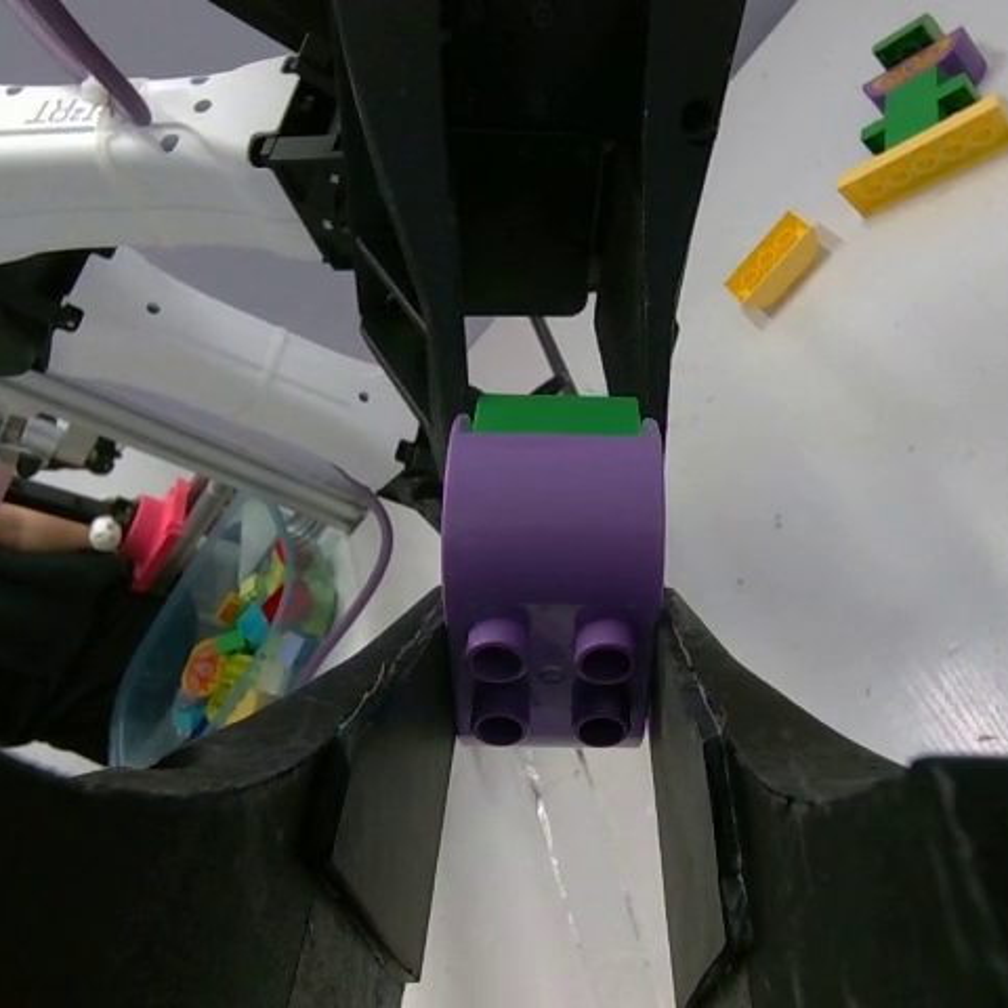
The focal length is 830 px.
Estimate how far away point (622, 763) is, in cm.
48.5
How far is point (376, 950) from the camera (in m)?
0.087
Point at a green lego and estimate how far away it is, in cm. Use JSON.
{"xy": [931, 95], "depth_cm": 46.2}
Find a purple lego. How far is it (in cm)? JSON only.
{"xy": [553, 515], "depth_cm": 11.9}
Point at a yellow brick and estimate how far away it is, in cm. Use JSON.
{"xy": [981, 131], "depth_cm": 44.2}
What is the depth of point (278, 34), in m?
0.255
